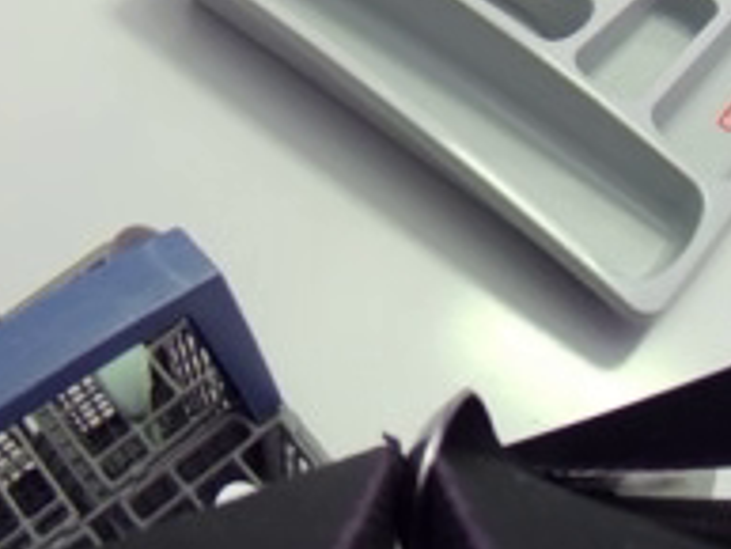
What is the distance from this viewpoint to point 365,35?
1.626ft

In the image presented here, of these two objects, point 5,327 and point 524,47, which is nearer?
point 5,327

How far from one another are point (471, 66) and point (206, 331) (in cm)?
32.8

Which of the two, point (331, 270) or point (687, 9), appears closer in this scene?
point (331, 270)

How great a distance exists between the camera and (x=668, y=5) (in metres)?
0.495

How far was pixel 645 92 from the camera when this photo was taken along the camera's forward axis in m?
0.431

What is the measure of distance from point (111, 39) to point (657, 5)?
1.107ft

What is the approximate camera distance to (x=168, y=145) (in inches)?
17.79

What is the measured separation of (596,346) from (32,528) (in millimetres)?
272

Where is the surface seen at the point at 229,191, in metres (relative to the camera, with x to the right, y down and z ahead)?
(-0.071, -0.043, 0.438)

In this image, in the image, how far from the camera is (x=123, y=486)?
239 mm

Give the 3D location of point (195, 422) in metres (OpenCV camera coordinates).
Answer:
(-0.051, 0.044, 0.249)

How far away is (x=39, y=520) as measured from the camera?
23.2 centimetres

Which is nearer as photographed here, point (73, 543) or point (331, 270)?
point (73, 543)

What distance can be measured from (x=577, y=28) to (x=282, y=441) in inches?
13.01

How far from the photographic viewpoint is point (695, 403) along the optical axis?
11.8 cm

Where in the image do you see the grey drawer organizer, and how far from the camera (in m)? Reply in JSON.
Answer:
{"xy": [641, 244], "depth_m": 0.429}

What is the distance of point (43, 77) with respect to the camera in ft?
1.556
